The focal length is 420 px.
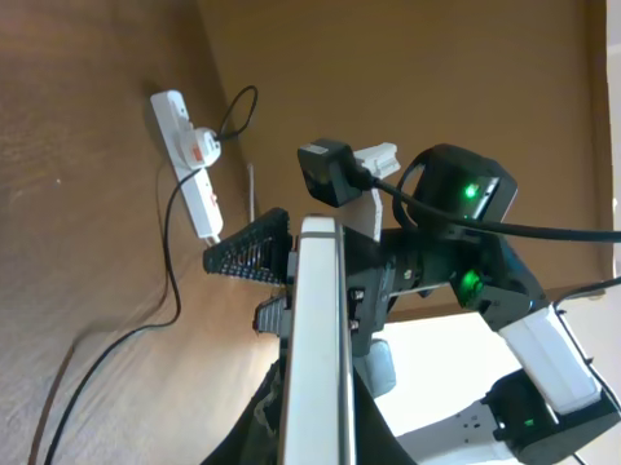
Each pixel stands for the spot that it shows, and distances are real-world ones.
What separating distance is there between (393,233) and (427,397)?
2028 mm

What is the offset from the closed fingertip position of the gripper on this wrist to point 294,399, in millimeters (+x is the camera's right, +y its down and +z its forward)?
(-4, -6, -26)

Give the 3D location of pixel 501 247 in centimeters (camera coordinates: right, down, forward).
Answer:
(16.0, 1.2, 34.6)

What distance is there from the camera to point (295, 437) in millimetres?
63

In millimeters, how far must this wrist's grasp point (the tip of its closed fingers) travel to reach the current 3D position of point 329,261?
27

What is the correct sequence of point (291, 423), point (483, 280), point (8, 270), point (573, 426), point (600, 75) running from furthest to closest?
point (600, 75), point (573, 426), point (483, 280), point (8, 270), point (291, 423)

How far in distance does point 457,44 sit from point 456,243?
0.66 meters

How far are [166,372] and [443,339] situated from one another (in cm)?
179.1

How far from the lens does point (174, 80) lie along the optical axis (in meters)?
0.65

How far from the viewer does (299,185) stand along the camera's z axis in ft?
3.20

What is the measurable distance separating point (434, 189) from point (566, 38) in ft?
2.48

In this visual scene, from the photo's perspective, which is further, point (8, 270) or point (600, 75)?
point (600, 75)

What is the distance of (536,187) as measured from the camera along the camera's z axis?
0.93 metres

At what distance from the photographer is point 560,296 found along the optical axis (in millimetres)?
994

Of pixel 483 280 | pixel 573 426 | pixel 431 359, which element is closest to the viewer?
pixel 483 280

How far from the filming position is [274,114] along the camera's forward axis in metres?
0.93

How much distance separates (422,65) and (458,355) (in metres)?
1.58

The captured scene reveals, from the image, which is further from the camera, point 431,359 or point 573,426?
point 431,359

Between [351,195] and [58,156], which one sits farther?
[58,156]

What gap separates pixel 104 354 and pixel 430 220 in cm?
28.9

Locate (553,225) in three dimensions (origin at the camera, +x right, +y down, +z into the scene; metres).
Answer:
(0.558, -0.016, 0.946)

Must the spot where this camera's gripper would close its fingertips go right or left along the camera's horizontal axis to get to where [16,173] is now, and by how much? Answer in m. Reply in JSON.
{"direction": "left", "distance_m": 0.212}

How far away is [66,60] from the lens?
391mm

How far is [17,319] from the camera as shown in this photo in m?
0.28

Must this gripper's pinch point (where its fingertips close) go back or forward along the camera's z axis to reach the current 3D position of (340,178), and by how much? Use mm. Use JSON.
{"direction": "forward", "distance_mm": 194}

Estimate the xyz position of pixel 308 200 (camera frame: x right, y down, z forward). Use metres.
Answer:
(-0.004, -0.074, 0.980)

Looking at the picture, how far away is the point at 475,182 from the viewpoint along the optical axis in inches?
11.84
